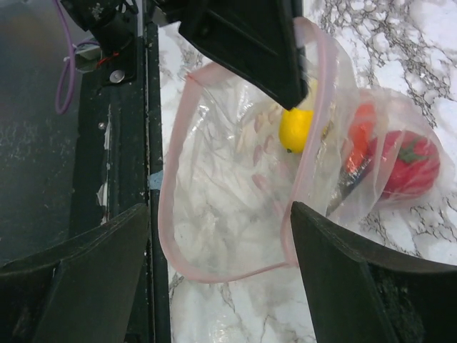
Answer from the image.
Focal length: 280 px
Q: Nudging the red tomato seen at (415, 174) sideways with fingers on its left side in the camera's view: toward the gripper or away from the gripper?
A: away from the gripper
Q: In a mirror-image copy of this picture, where would the yellow lemon seen at (295, 121) be relative to the red tomato seen at (415, 174): right or left?
A: right
Q: If this image were rotated 180 degrees, which side of the gripper would the yellow lemon seen at (295, 121) be on, left or right?
A: left
